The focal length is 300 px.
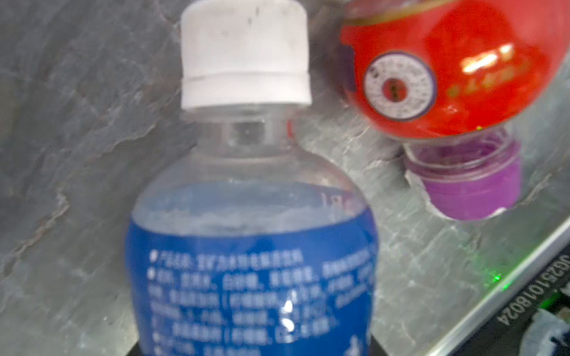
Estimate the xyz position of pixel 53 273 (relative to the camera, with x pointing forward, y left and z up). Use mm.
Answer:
(101, 85, -33)

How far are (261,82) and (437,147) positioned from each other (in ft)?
0.225

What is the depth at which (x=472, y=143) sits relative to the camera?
0.341 ft

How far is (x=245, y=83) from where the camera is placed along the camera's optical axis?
0.215ft

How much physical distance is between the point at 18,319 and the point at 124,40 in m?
0.102

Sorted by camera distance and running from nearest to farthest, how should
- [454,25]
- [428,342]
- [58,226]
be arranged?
1. [454,25]
2. [58,226]
3. [428,342]

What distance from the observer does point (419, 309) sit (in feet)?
0.483

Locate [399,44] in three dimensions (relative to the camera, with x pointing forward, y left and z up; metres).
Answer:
(0.077, -0.027, 0.030)

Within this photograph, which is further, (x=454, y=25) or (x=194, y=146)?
(x=194, y=146)

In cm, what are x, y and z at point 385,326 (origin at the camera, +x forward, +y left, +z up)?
(14.4, -4.4, -6.3)

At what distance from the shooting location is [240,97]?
0.216ft

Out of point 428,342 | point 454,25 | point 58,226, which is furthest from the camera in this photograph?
point 428,342

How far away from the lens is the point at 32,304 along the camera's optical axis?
0.101 m

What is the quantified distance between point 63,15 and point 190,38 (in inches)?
2.27

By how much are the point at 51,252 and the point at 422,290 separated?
153 millimetres

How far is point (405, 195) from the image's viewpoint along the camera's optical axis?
133mm

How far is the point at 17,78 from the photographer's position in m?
0.088

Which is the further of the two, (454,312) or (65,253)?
(454,312)

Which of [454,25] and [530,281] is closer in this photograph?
[454,25]

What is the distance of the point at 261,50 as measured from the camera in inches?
2.57

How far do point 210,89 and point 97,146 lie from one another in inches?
2.32

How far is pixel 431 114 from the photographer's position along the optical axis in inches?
3.20

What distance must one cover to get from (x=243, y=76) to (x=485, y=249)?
0.140 m
